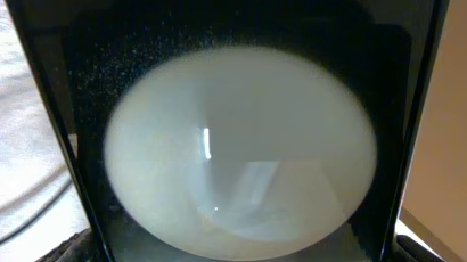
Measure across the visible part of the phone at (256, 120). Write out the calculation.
True size ≈ 7.2 cm
Edges: (51, 122), (418, 120)
Apparent size = sqrt((418 - 51)^2 + (122 - 120)^2) = 367 px
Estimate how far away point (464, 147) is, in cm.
77.3
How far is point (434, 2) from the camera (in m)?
0.060
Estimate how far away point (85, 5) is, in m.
0.062
